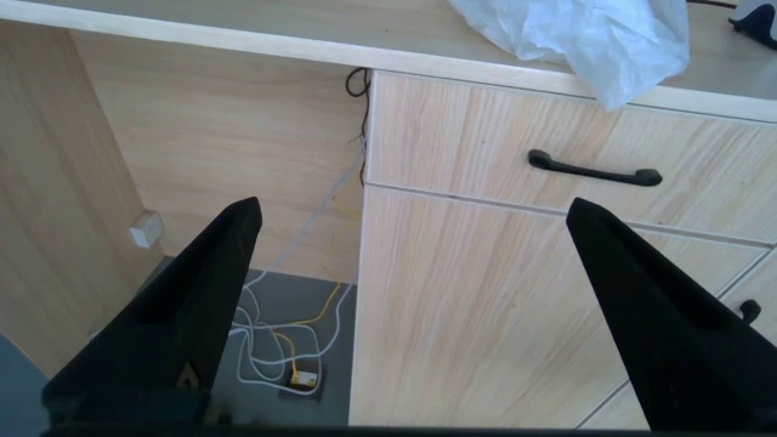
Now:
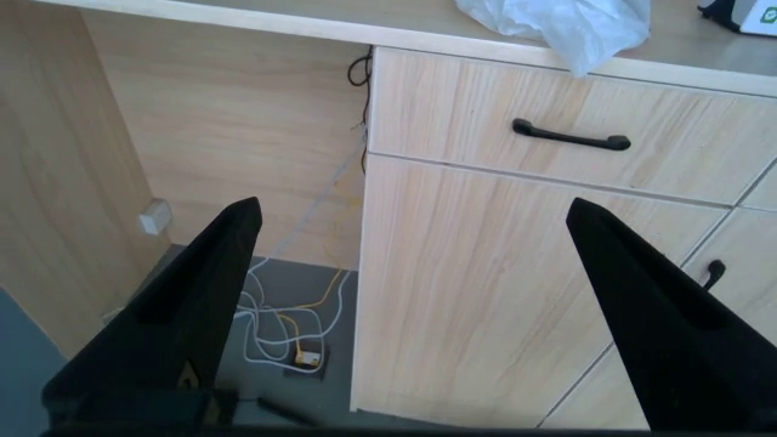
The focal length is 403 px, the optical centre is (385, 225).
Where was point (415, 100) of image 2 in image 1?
[419, 128]
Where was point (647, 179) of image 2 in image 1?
[678, 215]
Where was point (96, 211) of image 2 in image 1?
[82, 227]
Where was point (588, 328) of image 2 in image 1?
[603, 363]
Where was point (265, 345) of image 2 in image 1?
[259, 365]
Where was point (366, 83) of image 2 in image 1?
[364, 95]
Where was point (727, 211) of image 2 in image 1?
[767, 250]
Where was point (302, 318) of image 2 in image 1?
[299, 336]
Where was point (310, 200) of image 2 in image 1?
[307, 213]
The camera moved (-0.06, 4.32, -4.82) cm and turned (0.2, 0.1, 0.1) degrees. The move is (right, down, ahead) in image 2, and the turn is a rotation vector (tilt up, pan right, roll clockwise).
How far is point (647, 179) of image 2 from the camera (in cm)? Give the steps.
Same point in image 1: (678, 215)
Lens distortion: small
Corrected for the turn = (678, 215) rotated by (-0.2, -0.1, -0.1) degrees = (677, 216)
Shift in y = 216 − 179 = 37 px
Pixels from centre = 216 − 225 = -9 px
Depth = (focal length × move down − pixels from centre × move ahead) / shift = (403 × 4.32 − (-9) × (-4.82)) / 37 = (1740.96 − 43.38) / 37 = 1697.58 / 37 = 45.9 cm
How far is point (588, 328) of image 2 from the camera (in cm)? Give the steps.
Same point in image 1: (603, 363)
Lens distortion: small
Corrected for the turn = (603, 363) rotated by (-0.2, -0.1, -0.1) degrees = (603, 364)
Shift in y = 364 − 328 = 36 px
Pixels from centre = 364 − 225 = 139 px
Depth = (focal length × move down − pixels from centre × move ahead) / shift = (403 × 4.32 − 139 × (-4.82)) / 36 = (1740.96 − (-669.98)) / 36 = 2410.94 / 36 = 67.0 cm
